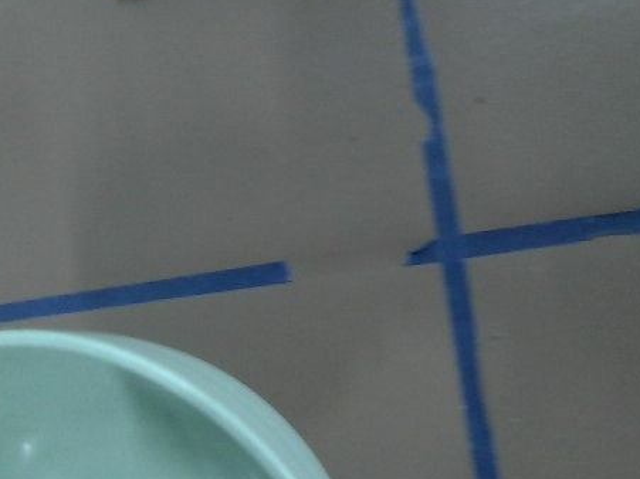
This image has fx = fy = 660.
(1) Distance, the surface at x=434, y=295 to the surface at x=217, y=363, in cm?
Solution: Straight line: 10.6 centimetres.
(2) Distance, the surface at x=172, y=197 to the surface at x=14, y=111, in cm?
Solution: Straight line: 10.7 centimetres.
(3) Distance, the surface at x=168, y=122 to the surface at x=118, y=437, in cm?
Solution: Straight line: 17.4 centimetres.
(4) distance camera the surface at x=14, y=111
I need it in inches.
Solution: Roughly 13.6 inches from the viewpoint.
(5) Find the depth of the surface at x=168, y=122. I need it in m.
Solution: The camera is 0.315 metres from the surface at x=168, y=122.
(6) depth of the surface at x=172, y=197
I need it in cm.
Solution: It's roughly 31.3 centimetres from the lens.
